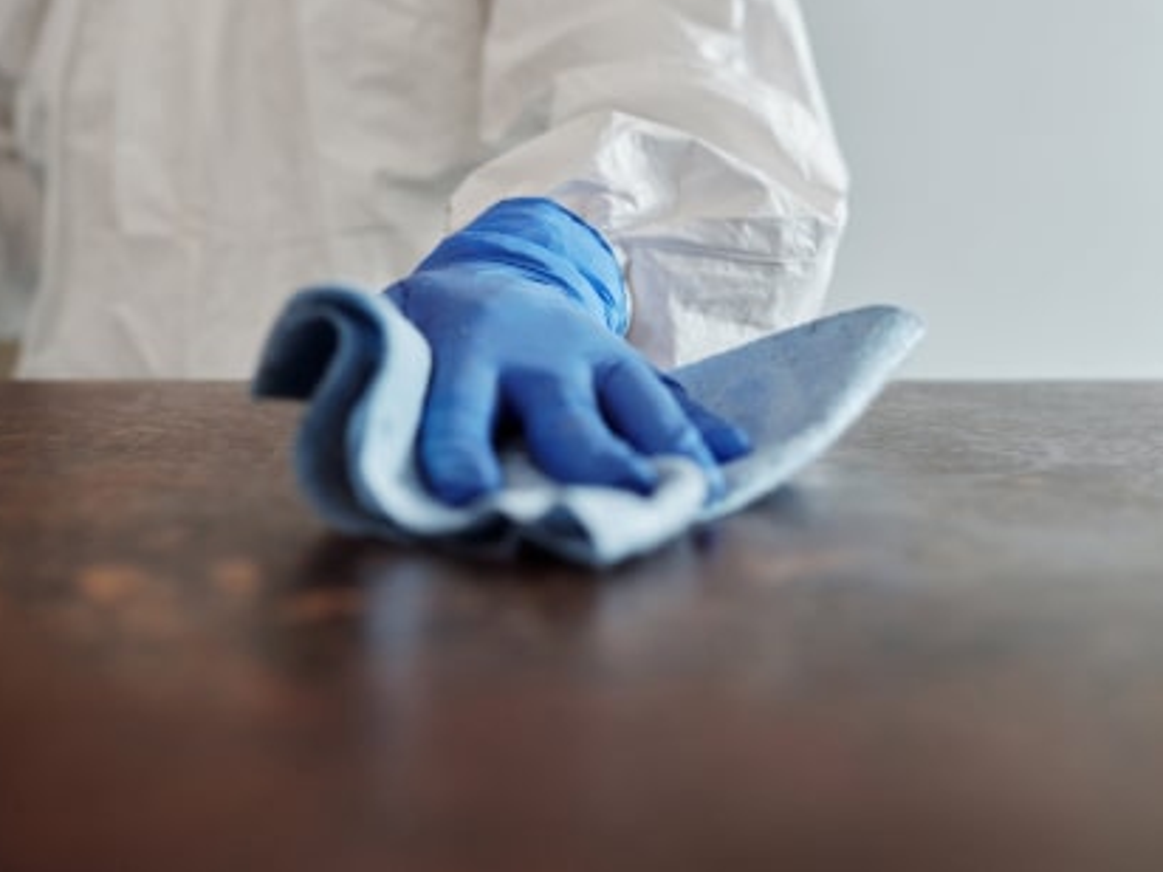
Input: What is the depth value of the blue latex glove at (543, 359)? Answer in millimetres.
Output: ~1019 mm
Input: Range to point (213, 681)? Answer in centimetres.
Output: ~77.1 cm
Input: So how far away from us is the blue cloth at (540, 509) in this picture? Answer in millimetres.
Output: ~880 mm
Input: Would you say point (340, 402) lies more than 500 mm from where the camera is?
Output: Yes
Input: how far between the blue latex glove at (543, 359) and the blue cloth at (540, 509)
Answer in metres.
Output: ~0.151 m
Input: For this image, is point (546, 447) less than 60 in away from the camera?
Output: Yes
